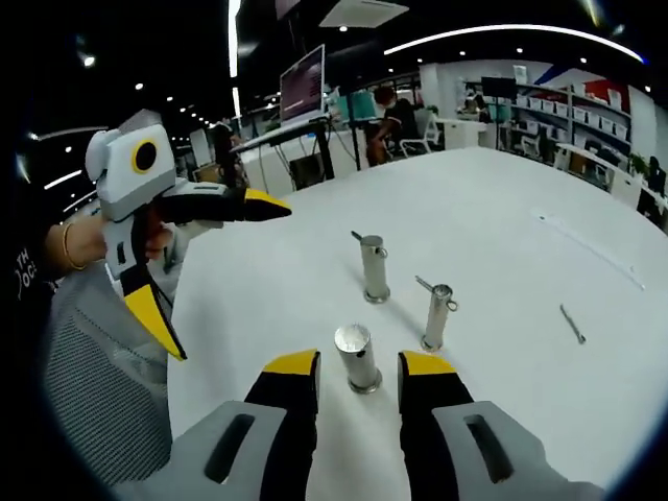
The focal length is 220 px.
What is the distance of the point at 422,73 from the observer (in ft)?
12.664

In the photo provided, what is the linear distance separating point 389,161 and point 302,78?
174.1 centimetres

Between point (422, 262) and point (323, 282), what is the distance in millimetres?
115

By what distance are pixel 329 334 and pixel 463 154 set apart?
0.797 m

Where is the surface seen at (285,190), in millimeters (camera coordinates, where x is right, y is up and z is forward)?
(-580, 591, 1926)

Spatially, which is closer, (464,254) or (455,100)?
(464,254)

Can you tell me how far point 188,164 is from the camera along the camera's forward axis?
11.659 ft

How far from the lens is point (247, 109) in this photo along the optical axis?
3.662 m

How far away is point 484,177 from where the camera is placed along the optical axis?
45.8 centimetres

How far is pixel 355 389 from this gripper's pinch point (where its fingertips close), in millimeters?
39

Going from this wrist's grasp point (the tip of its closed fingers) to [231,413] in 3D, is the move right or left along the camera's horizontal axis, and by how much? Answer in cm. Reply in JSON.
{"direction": "left", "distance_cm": 4.3}

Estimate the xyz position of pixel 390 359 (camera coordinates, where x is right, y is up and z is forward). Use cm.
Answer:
(3.3, -8.2, 15.7)

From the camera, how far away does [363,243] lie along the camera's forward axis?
18.0 centimetres

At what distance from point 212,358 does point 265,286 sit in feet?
0.363

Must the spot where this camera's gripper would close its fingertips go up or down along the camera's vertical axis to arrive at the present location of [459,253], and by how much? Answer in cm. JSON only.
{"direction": "up", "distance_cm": 6.4}

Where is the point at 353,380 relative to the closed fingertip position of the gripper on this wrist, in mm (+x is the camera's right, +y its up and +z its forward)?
(-1, -22, 5)

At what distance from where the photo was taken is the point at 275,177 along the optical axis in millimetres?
1837

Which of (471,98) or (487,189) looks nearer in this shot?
(487,189)

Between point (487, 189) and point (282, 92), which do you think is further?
point (282, 92)

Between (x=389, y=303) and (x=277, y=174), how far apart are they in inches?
75.65

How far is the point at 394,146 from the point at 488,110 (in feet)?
7.933

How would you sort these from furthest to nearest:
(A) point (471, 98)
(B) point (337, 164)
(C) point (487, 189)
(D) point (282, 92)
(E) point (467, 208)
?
1. (A) point (471, 98)
2. (B) point (337, 164)
3. (D) point (282, 92)
4. (C) point (487, 189)
5. (E) point (467, 208)

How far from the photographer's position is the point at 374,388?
0.139 metres

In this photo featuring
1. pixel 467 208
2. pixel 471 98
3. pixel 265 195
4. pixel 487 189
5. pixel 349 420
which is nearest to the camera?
pixel 349 420

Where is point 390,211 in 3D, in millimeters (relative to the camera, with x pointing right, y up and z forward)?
(72, 73, 364)

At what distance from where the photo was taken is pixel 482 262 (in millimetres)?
225

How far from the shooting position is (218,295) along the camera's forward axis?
25.2cm
